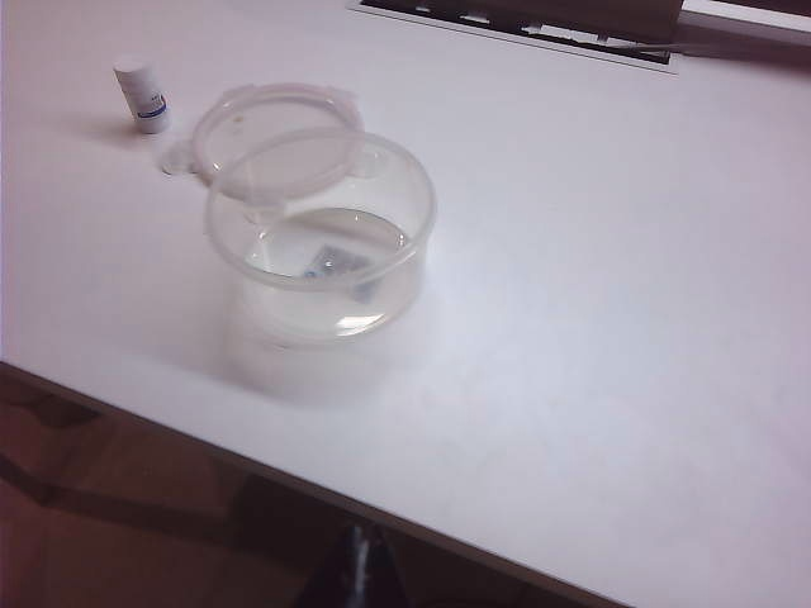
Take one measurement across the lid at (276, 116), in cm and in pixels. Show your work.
Physical size ≈ 16.5 cm
Edge pixels: (191, 145), (346, 93)
Size in the image = √((346 - 191)² + (145 - 93)²) = 163 px
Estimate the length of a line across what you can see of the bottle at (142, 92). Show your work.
Physical size ≈ 3.1 cm
Edge pixels: (127, 99), (158, 86)
Size in the image = √((158 - 127)² + (99 - 86)²) = 34 px
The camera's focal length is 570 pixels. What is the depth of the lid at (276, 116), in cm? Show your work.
Distance from the camera = focal length × physical size / size in the image = 570 × 16.5 / 163 = 57.7 cm
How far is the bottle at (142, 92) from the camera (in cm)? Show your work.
Distance from the camera = focal length × physical size / size in the image = 570 × 3.1 / 34 = 52.0 cm
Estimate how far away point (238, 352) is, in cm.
40.5
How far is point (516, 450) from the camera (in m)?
0.36
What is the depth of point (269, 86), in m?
0.60
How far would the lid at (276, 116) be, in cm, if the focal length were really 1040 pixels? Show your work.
Distance from the camera = focal length × physical size / size in the image = 1040 × 16.5 / 163 = 105.3 cm
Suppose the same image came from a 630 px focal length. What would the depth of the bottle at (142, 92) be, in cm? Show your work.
Distance from the camera = focal length × physical size / size in the image = 630 × 3.1 / 34 = 57.4 cm
